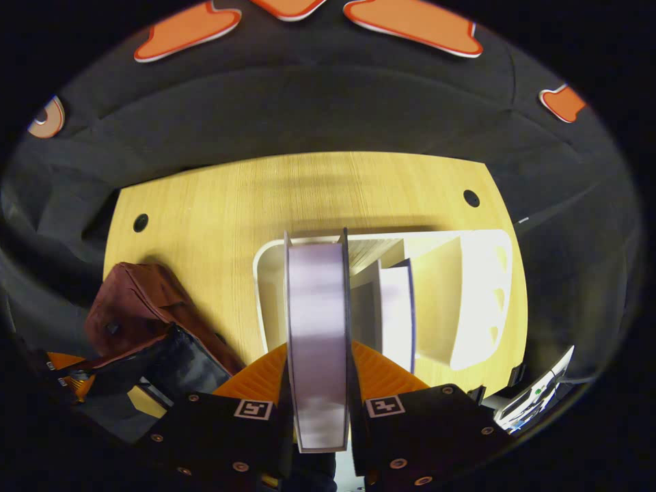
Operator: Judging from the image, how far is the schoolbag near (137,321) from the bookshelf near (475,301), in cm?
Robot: 53.5 cm.
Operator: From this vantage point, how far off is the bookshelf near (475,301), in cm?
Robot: 23.8 cm.
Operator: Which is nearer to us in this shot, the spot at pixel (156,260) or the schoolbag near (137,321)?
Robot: The schoolbag near (137,321).
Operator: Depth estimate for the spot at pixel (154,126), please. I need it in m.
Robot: 0.209 m.
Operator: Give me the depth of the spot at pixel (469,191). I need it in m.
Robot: 0.496 m.
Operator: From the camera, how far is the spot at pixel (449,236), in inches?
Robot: 9.5 in.
